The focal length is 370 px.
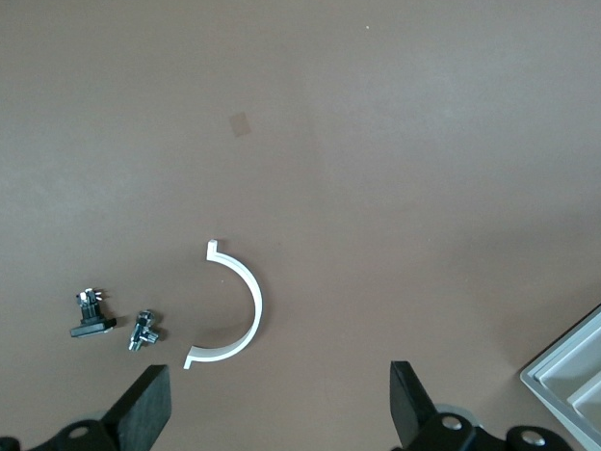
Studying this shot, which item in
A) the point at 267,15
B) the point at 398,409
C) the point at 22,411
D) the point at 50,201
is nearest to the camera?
the point at 398,409

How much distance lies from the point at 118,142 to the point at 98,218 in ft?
0.370

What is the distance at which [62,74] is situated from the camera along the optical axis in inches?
20.07

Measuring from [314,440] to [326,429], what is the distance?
0.089ft

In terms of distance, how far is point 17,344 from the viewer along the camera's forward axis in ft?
1.841

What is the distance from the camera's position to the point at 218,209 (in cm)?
53.4

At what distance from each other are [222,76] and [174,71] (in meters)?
0.064

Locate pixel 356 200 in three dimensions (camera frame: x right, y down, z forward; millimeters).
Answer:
(80, -35, 532)

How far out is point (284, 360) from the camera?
565 mm

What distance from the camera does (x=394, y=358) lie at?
1.851 ft

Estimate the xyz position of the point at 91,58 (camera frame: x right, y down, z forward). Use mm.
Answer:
(-282, -226, 507)

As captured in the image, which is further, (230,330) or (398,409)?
(230,330)

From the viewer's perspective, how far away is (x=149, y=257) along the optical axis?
21.41 inches

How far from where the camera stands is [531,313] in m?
0.554

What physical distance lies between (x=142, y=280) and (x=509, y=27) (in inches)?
24.58

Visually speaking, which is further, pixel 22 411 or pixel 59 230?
pixel 22 411

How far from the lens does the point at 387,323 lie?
55.7 cm

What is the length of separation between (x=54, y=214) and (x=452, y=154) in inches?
22.55

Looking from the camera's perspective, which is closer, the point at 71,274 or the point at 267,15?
the point at 267,15

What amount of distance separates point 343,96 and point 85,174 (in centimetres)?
37.8

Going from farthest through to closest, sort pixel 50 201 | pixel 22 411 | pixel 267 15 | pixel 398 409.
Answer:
pixel 22 411, pixel 50 201, pixel 267 15, pixel 398 409

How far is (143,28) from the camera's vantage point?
1.647 feet

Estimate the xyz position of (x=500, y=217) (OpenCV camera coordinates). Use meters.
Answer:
(0.290, -0.012, 0.534)
